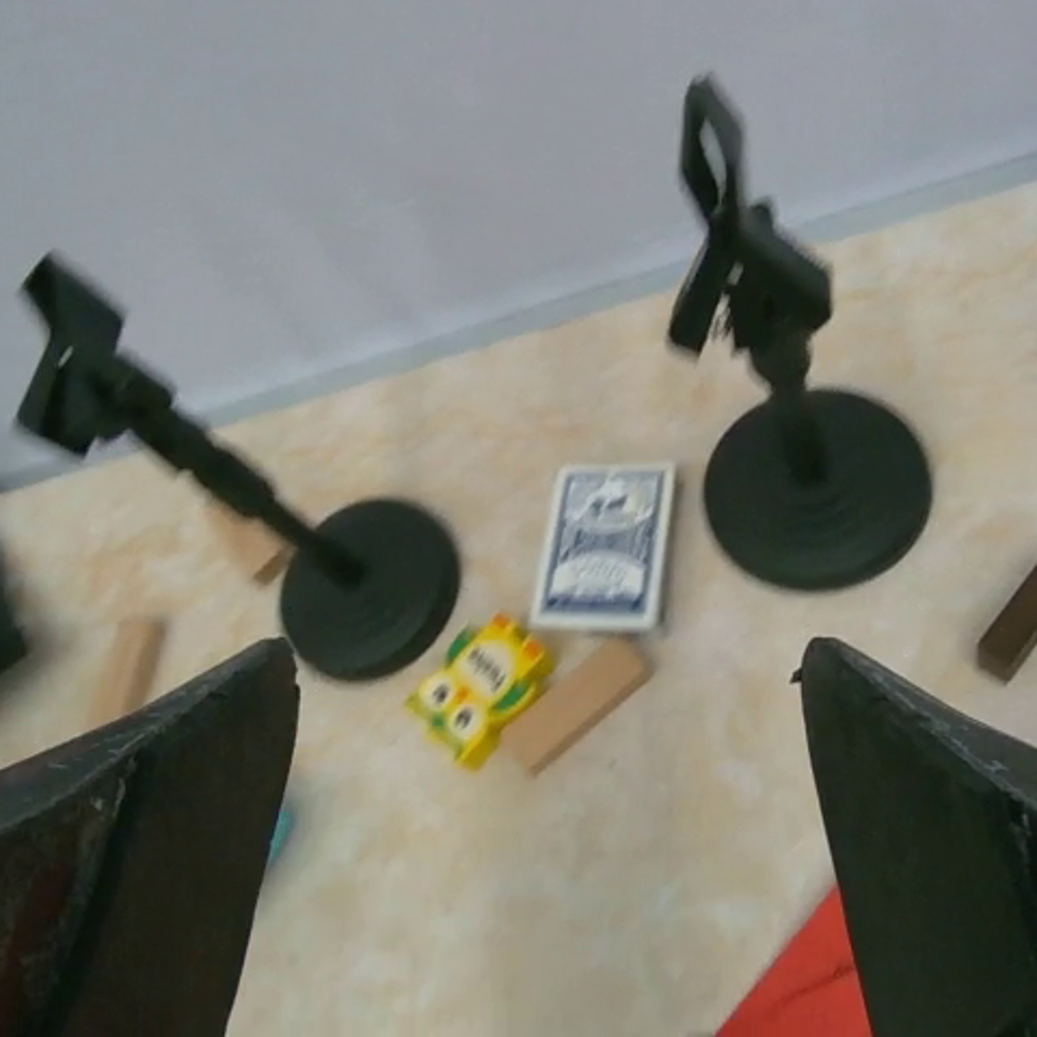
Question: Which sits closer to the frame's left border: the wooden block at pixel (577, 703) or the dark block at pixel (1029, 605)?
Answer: The wooden block

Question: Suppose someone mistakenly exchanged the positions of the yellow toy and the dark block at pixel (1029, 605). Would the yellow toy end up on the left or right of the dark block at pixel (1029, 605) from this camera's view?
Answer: Right

